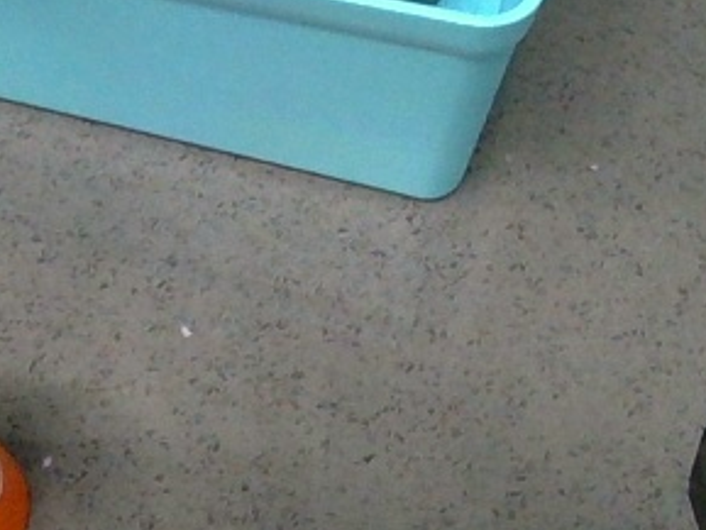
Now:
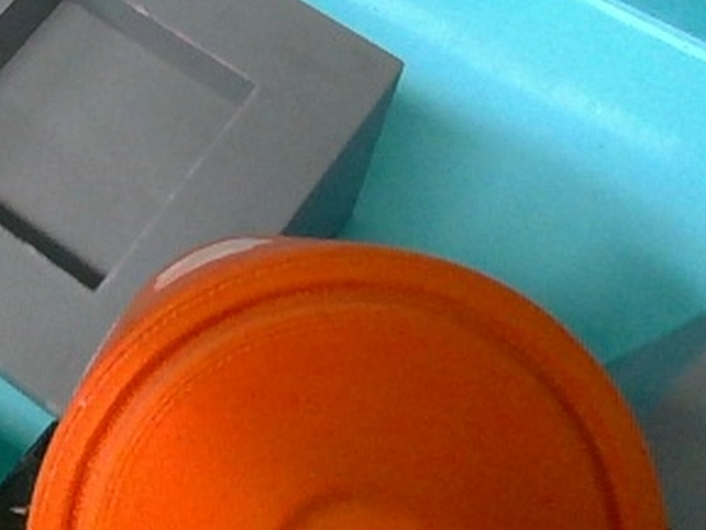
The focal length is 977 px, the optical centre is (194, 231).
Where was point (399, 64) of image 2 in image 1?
out of view
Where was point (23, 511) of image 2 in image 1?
on the gripper
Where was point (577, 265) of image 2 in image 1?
out of view
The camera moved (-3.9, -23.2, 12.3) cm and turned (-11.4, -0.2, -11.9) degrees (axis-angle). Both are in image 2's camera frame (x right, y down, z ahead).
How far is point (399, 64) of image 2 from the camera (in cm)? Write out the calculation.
In image 1: out of view, so can't triangulate
Depth ≈ 17.9 cm
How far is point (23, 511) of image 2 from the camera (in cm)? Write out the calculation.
In image 1: it moves with the camera, so can't triangulate
Depth ≈ 7.9 cm
